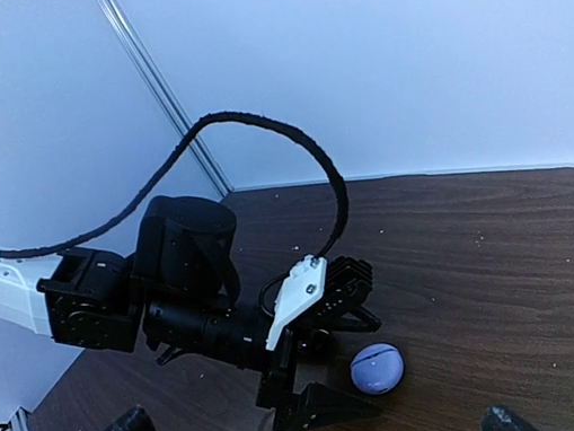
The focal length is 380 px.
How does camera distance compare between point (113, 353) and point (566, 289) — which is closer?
point (566, 289)

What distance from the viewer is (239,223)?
761 mm

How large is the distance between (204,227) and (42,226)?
0.61 metres

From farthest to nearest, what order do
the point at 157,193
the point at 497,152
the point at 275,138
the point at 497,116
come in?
the point at 157,193, the point at 275,138, the point at 497,152, the point at 497,116

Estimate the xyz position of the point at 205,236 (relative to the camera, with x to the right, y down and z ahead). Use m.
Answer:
(-0.056, 0.014, 0.258)

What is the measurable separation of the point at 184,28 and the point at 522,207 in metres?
0.68

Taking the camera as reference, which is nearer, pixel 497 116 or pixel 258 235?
pixel 497 116

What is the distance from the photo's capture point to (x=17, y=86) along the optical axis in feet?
2.06

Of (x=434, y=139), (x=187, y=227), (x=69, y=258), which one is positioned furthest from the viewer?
(x=434, y=139)

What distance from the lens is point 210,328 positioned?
287 mm

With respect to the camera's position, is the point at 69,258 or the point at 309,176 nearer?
the point at 69,258

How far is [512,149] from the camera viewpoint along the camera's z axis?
473 millimetres

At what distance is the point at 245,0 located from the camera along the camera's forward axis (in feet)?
1.89

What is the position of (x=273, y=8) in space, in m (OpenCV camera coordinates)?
(-0.026, -0.336, 0.560)

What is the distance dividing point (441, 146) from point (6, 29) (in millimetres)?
880

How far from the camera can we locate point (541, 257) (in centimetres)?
33.2

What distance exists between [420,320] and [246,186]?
2.143ft

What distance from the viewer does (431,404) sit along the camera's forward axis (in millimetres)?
278

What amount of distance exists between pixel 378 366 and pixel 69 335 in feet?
0.86

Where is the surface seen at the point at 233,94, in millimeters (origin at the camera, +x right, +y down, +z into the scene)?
(-108, -244, 743)

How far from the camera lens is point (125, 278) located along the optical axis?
11.21 inches

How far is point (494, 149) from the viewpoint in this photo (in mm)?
492

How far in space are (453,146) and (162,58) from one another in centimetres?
64.8
